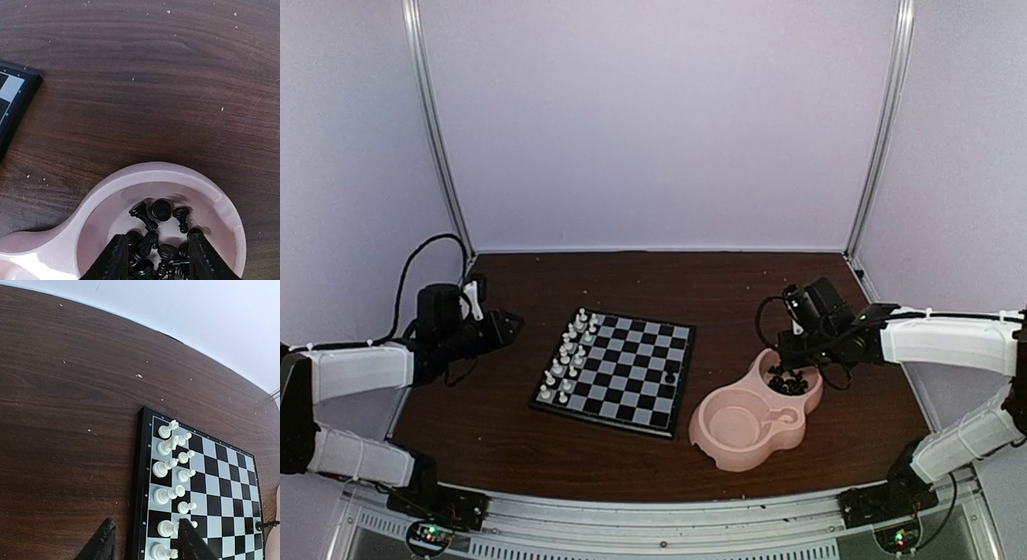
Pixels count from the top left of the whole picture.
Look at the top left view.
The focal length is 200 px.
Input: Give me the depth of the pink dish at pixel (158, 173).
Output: Its depth is about 0.140 m.
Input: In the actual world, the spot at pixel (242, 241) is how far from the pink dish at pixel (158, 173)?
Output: Somewhere around 0.085 m.
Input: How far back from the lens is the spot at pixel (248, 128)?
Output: Roughly 0.199 m.
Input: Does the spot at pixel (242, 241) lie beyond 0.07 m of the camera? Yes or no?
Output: yes
